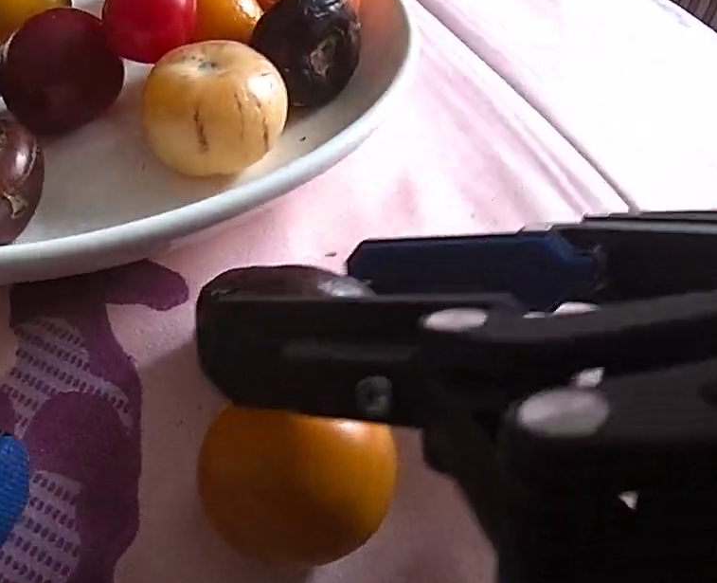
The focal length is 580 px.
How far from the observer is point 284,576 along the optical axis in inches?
4.31

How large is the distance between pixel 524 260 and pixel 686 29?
0.997 ft

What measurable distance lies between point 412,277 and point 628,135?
0.15 meters

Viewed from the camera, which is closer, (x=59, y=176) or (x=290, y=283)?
(x=290, y=283)

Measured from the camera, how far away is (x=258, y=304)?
0.09 meters

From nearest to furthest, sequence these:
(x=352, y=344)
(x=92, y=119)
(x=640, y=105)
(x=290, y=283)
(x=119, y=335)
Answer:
(x=352, y=344) → (x=290, y=283) → (x=119, y=335) → (x=92, y=119) → (x=640, y=105)

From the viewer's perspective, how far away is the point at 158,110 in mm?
141

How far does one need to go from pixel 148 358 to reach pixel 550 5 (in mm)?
292

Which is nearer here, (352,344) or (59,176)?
(352,344)

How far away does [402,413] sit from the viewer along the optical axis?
0.08 m

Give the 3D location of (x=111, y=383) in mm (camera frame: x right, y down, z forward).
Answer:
(-58, 22, 128)

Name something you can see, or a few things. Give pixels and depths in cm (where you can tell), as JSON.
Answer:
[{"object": "dark chestnut", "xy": [281, 281]}, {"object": "white oval plate", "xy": [356, 124]}, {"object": "yellow striped melon", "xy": [212, 109], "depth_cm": 13.9}]

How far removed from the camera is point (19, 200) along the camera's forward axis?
12.6 cm

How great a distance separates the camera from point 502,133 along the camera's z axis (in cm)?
21.2

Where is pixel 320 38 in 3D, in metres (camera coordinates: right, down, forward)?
(-0.010, -0.077, 0.167)

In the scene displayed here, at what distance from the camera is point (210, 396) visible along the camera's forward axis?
0.433 ft

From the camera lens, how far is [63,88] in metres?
0.15

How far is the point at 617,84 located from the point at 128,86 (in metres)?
0.22
